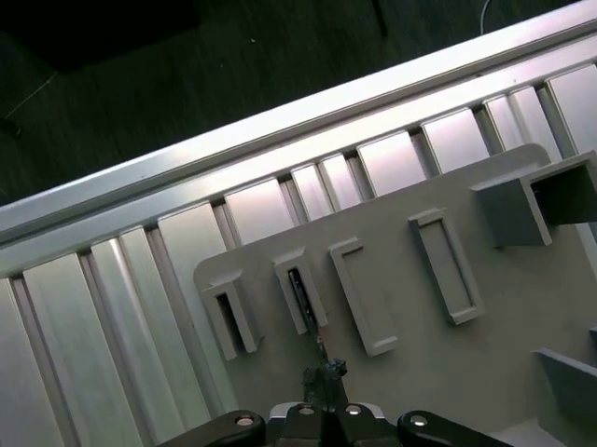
Please give distance of point [353, 276] from point [511, 405]. (in cm) Leave out the unit.
11.3
Which is nearer in depth, point [404, 147] or point [220, 296]?
point [220, 296]
Estimate the real-world distance between point [154, 63] and point [242, 328]. (in cm) Leave out the unit.
108.0
